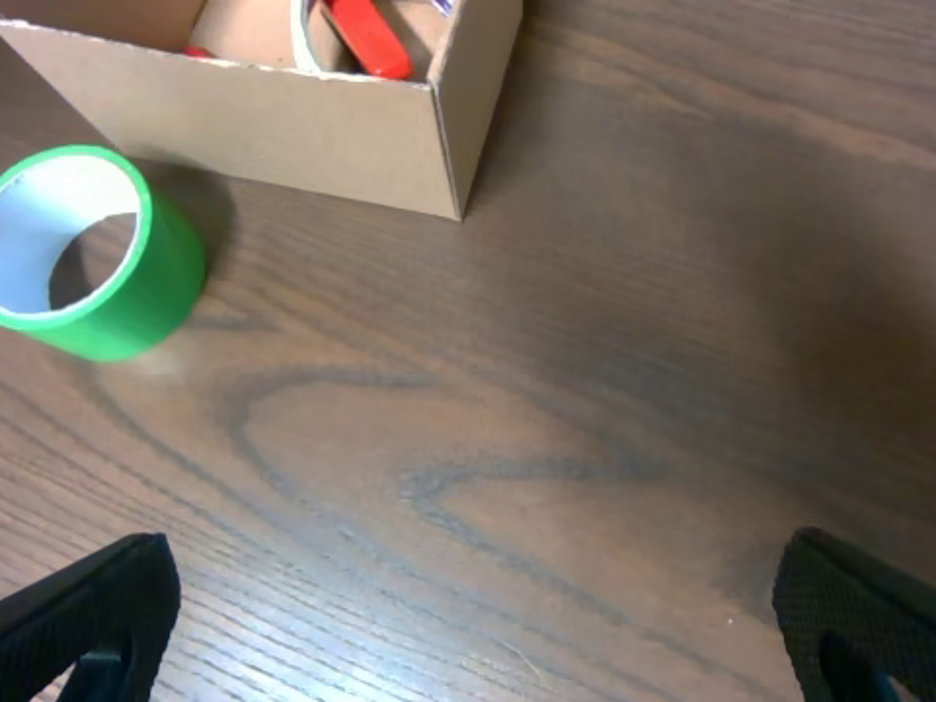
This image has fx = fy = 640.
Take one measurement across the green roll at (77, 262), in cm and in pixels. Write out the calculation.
Real span ≈ 8.1 cm
Endpoints: (12, 329), (151, 189)
Span in the image = sqrt((151 - 12)^2 + (329 - 189)^2) = 197 px
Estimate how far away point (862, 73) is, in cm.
32.2
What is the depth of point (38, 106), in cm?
35.6
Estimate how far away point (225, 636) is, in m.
0.26
